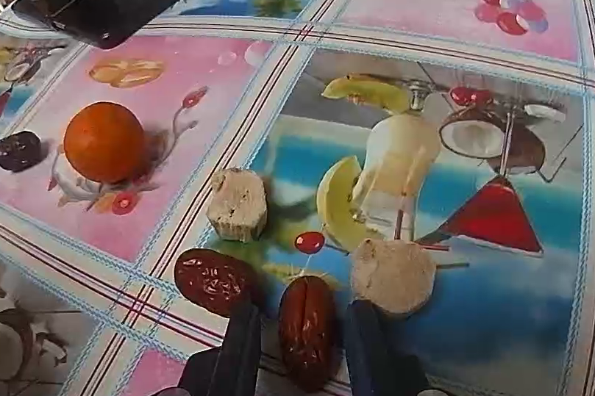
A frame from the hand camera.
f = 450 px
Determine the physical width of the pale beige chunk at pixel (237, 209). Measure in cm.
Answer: 2.0 cm
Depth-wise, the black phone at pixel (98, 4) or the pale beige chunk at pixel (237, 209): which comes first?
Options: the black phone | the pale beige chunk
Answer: the pale beige chunk
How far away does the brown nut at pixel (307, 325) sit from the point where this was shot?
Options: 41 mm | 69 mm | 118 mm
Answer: 118 mm
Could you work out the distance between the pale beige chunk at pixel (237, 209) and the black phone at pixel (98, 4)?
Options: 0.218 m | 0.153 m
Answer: 0.218 m
